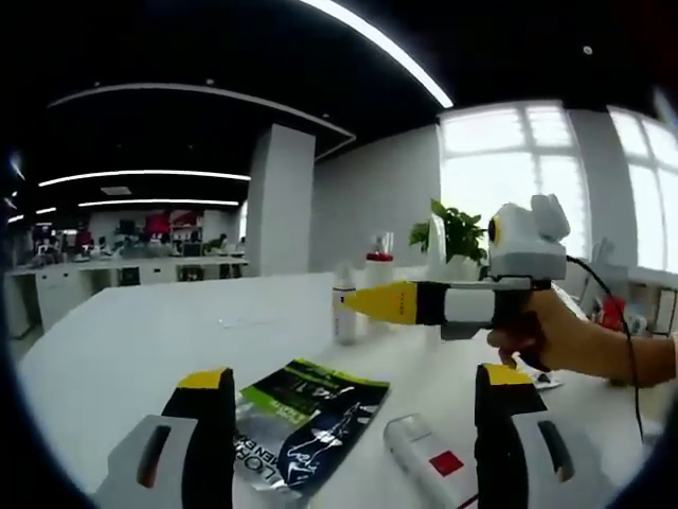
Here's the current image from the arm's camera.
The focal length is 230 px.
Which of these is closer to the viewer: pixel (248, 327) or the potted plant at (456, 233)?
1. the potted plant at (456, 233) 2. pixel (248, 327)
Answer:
2
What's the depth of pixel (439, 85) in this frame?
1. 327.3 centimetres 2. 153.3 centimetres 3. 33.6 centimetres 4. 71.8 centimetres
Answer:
2
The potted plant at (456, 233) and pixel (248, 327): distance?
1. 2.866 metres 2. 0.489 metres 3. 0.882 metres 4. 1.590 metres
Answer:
3
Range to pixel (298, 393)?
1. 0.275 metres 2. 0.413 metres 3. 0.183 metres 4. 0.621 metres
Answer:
3
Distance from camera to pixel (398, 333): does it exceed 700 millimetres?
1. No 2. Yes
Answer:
1
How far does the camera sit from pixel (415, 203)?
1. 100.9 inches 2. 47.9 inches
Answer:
1
